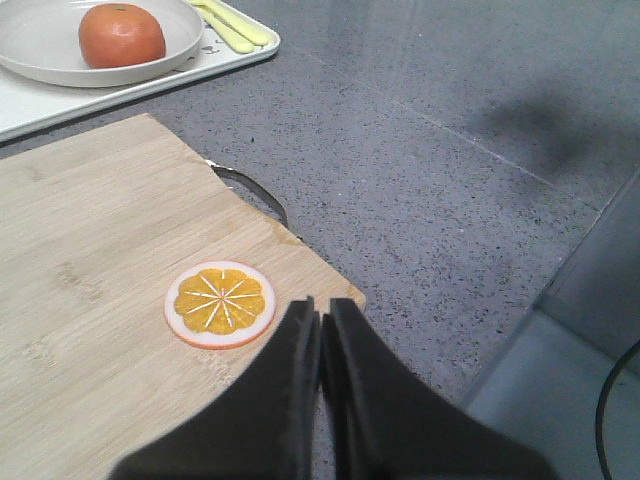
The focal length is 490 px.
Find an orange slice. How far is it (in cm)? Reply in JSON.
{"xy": [221, 302], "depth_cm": 26.6}
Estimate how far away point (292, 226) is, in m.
0.342
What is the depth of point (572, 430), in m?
1.174
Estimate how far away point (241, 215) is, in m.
0.322
